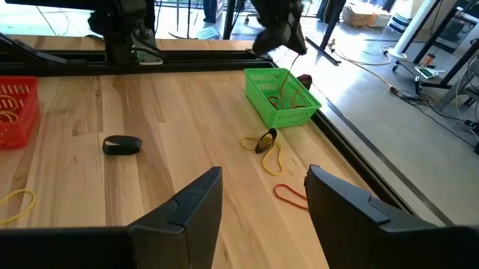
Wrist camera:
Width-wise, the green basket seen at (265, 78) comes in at 16.5 cm.
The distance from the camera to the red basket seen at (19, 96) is 38.0 cm.
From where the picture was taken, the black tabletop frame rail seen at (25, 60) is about 43.8 cm away.
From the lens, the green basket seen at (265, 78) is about 56.0 cm away.
